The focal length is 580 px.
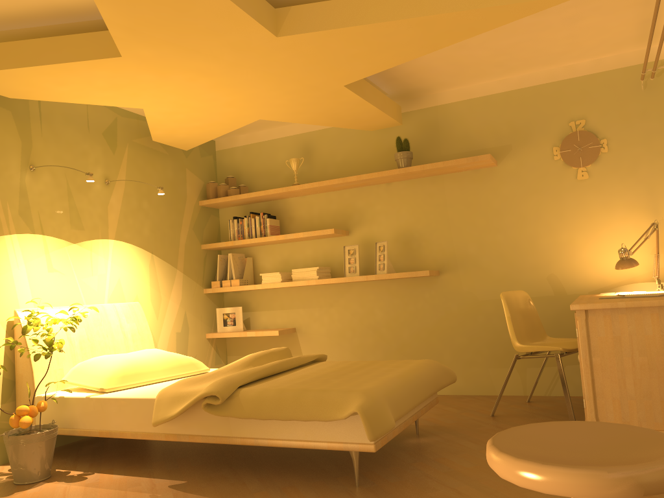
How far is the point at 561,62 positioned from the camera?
4163mm

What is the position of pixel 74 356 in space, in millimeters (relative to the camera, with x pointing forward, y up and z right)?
(3645, -684, -1630)

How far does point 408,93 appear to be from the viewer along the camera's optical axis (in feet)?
15.1

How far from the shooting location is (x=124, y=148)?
4455 mm

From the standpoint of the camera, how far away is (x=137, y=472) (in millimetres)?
2987

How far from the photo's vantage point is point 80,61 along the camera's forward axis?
3.01 m

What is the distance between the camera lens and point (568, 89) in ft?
13.8

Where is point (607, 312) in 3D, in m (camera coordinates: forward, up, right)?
(2.74, -0.30, 1.31)

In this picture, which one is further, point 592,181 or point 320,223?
point 320,223

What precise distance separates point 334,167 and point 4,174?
8.27 ft

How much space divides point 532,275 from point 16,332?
11.4ft

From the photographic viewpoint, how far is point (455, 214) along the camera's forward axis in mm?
4534

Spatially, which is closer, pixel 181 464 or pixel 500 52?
pixel 181 464

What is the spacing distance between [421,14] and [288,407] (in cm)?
196

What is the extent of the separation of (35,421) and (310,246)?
2.53 metres

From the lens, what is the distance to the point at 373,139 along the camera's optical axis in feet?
15.9

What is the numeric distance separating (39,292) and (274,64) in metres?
2.07

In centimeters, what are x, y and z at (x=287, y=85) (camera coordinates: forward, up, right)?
(357, 101, -28)

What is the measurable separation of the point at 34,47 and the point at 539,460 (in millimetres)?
3157

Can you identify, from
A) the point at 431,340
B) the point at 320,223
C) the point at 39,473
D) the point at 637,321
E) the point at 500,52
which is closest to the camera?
the point at 637,321

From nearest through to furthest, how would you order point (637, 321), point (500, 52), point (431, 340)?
point (637, 321) → point (500, 52) → point (431, 340)

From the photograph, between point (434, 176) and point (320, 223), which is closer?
point (434, 176)

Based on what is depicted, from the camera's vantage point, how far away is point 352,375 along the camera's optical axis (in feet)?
9.69
